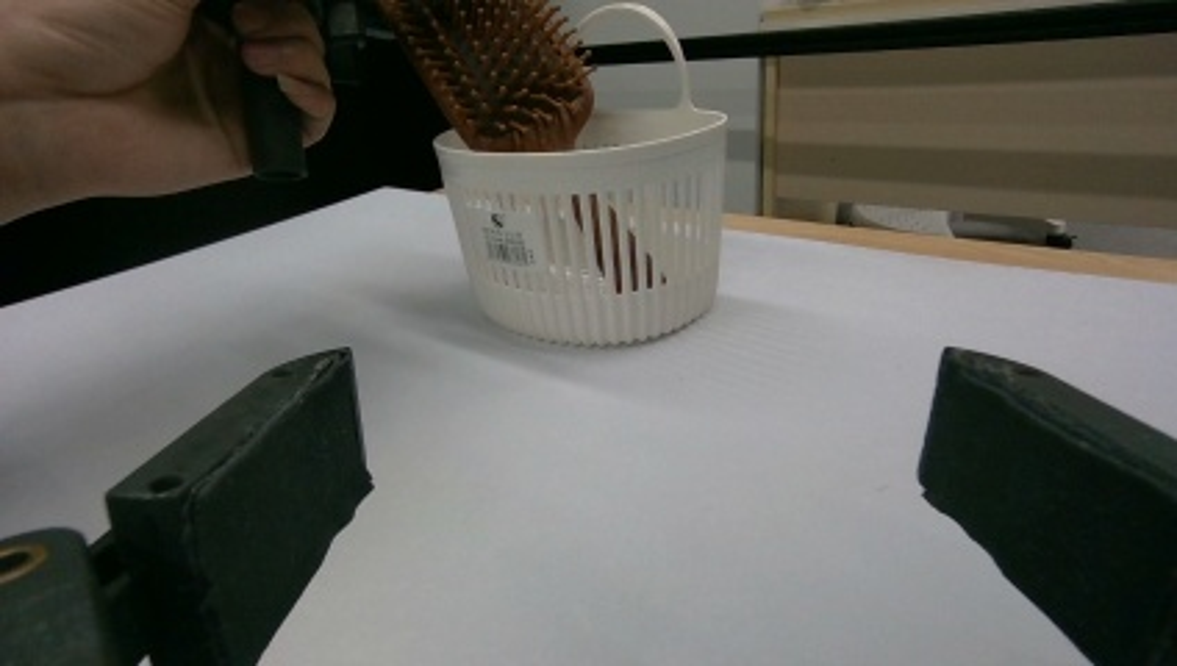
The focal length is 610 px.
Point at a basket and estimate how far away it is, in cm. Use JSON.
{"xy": [589, 223], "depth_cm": 27.7}
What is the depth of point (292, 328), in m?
0.373
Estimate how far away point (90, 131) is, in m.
0.243
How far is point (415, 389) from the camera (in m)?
0.294
